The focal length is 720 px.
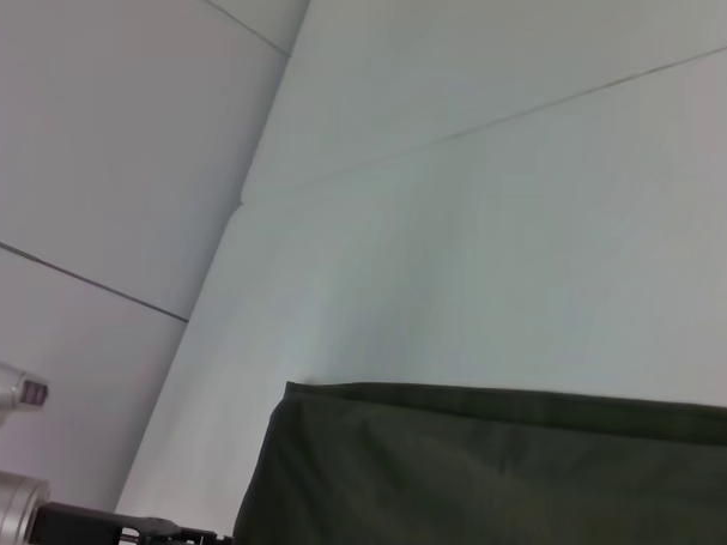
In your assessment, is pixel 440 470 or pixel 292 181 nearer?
pixel 440 470

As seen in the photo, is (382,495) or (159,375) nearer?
(382,495)

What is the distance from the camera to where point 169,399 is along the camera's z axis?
837mm

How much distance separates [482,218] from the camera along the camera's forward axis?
0.51 metres

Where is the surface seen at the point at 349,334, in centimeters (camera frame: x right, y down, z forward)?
(-1.2, 5.0, 58.7)

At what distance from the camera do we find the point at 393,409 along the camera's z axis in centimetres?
49.5

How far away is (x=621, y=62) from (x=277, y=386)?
385 millimetres

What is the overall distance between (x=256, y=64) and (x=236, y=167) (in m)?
0.14

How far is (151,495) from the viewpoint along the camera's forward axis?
76.9 cm

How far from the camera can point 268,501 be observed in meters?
0.56

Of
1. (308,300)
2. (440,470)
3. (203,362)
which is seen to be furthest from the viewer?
(203,362)

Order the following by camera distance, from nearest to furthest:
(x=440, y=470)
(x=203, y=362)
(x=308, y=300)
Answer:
(x=440, y=470), (x=308, y=300), (x=203, y=362)

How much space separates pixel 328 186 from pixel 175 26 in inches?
13.65

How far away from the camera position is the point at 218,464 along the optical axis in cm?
67.9

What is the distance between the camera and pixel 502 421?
0.41 metres

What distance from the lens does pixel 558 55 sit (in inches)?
20.22

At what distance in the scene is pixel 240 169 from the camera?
3.128ft

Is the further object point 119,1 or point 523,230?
point 119,1

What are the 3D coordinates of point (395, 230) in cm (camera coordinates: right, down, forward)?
(2.7, -3.4, 59.4)

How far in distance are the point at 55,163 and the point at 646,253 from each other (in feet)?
2.22

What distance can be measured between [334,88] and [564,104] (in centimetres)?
38.5

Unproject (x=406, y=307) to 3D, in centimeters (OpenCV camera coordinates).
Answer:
(3.2, 2.6, 53.7)

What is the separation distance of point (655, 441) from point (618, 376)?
0.04 m
